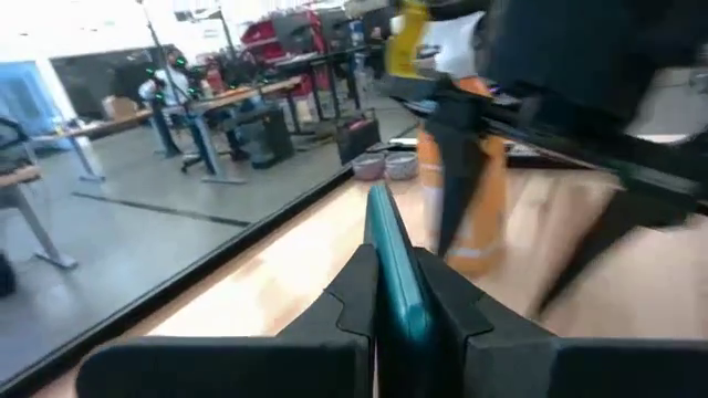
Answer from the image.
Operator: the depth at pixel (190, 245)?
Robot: about 2539mm
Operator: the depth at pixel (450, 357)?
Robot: about 68mm
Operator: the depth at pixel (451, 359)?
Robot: about 68mm
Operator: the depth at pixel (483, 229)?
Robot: about 336mm
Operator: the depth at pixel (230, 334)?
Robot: about 335mm
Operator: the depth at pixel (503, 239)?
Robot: about 359mm
